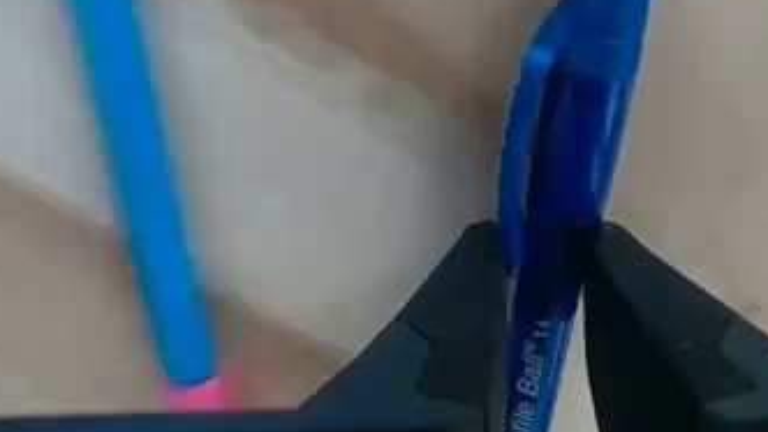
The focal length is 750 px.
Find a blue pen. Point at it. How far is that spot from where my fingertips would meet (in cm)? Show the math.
Where the fingertips would meet: at (552, 259), depth ≈ 10.9 cm
Blue pen: at (574, 84), depth ≈ 9.4 cm
Forward = object depth − fingertip depth = 9.4 − 10.9 = -1.5 cm
Right of the fingertips ≈ 0.1 cm
Down from the fingertips ≈ -2.4 cm
Distance = √(forward² + right² + down²) = √((-1.5)² + 0.1² + (-2.4)²) = 2.8 cm
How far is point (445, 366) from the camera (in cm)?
6.5
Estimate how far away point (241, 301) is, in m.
0.120
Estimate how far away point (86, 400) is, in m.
0.128
